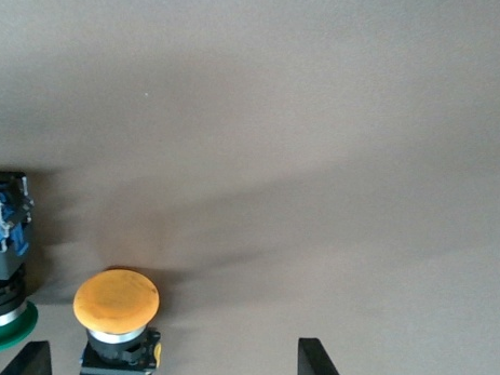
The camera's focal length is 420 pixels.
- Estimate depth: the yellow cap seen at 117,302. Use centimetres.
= 18.9
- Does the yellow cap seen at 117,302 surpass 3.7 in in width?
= No.
